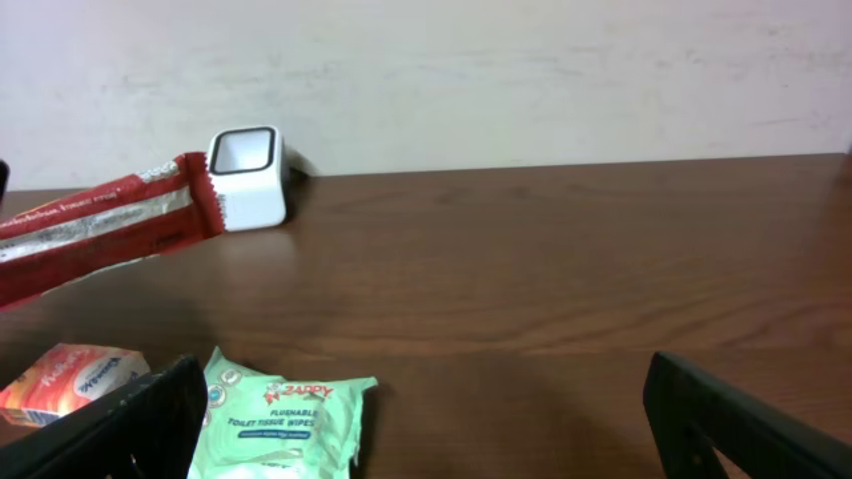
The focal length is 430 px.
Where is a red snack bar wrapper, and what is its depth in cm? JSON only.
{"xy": [149, 213], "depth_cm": 19.8}
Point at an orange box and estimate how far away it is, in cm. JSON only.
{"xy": [77, 371], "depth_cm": 28.0}
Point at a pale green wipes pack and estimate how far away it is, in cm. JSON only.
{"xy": [282, 425], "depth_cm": 24.1}
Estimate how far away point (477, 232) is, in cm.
45.6
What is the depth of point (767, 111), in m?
0.557
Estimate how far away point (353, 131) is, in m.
0.578
